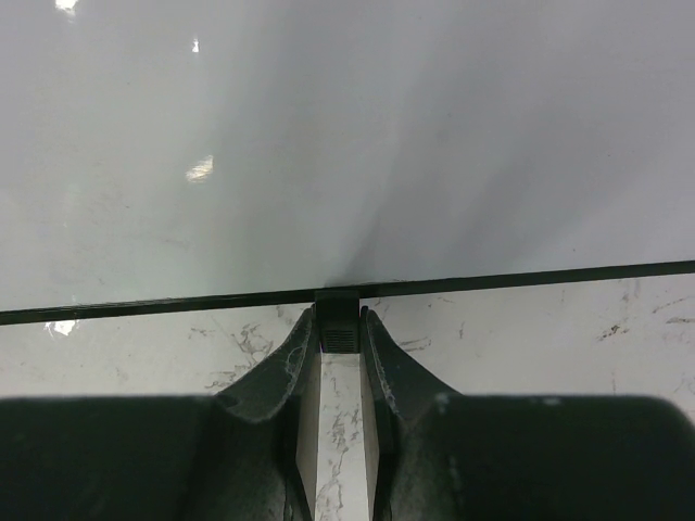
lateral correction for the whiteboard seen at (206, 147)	left
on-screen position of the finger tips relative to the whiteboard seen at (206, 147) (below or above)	below
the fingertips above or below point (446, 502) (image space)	above
